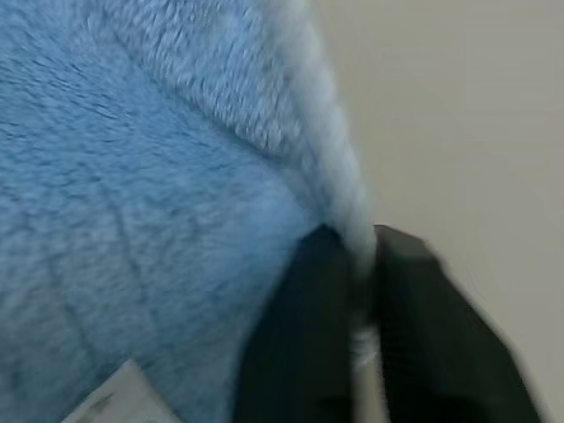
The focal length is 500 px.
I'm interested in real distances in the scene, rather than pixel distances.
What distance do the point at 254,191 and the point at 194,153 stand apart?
0.012 m

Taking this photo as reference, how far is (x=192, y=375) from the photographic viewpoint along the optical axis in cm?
9.1

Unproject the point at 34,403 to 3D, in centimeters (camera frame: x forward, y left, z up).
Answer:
(8.3, 4.0, -3.1)

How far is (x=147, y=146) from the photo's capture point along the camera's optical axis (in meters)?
0.086

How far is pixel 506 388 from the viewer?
63mm

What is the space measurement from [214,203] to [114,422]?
4.0cm

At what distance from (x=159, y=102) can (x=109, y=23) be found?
0.015m

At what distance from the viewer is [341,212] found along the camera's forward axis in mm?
92

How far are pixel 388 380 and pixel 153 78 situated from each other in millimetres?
63

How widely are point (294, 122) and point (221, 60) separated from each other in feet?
0.055

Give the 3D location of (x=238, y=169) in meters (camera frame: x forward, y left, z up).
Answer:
(0.090, 0.008, 0.008)

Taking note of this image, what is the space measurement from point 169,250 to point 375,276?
0.115ft

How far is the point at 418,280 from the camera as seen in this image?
0.074m

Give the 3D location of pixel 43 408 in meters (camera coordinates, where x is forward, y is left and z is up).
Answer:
(0.083, 0.039, -0.032)

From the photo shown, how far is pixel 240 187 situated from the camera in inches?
3.55

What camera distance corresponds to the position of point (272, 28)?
0.088 m

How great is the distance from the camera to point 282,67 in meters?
0.090

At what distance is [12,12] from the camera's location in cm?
8.0
